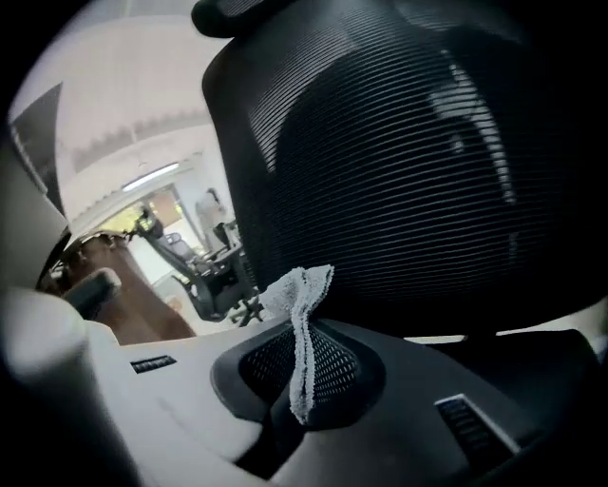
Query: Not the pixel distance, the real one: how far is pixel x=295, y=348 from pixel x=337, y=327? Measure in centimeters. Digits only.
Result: 3.3
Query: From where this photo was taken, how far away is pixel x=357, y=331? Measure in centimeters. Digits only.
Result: 7.7
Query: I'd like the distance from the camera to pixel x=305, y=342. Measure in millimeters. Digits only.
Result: 86
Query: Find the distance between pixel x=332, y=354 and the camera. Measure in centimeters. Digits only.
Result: 7.0
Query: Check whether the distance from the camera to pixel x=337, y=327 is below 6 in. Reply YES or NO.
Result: YES
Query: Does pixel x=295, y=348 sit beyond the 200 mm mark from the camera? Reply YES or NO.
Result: NO
